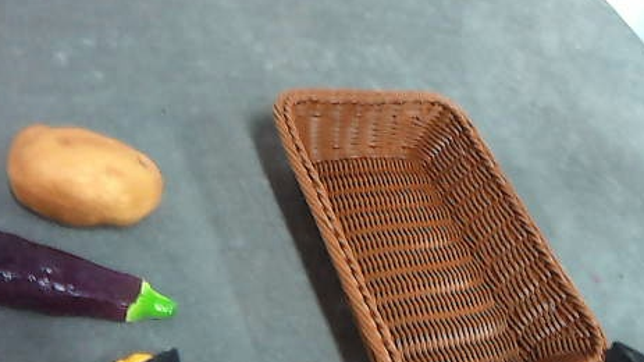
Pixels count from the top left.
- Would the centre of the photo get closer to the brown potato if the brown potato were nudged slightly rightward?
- Yes
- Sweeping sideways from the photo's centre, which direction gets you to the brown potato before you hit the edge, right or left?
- Left
